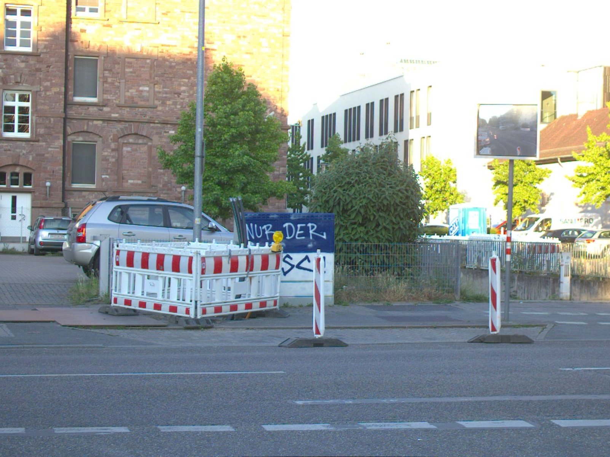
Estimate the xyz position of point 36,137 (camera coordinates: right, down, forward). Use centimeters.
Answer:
(-1175, -396, 5727)

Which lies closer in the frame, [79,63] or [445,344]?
[445,344]

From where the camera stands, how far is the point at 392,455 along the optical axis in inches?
317

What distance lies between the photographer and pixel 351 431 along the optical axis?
8823mm

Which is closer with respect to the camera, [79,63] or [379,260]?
[379,260]

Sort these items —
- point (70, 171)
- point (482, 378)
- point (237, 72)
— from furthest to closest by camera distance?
point (70, 171), point (237, 72), point (482, 378)

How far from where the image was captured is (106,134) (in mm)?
58744

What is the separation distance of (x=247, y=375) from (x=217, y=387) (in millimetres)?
1264

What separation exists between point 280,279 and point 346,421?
36.9 ft

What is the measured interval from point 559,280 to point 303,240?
44.2ft

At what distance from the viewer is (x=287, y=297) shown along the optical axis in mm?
20647

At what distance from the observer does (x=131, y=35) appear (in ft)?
193

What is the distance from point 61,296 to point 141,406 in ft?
43.8

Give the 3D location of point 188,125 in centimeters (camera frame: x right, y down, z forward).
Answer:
(-531, -464, 5949)

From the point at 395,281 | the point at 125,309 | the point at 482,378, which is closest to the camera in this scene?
the point at 482,378

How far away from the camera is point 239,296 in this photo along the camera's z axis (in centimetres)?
2155

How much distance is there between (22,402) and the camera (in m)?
9.93

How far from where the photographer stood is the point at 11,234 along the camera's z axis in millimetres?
57375

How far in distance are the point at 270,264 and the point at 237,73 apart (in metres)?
33.3

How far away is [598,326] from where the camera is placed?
20.5 meters

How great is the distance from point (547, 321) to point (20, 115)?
4076cm

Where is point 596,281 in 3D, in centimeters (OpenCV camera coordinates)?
(723, 130, 3225)

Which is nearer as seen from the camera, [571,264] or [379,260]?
[379,260]
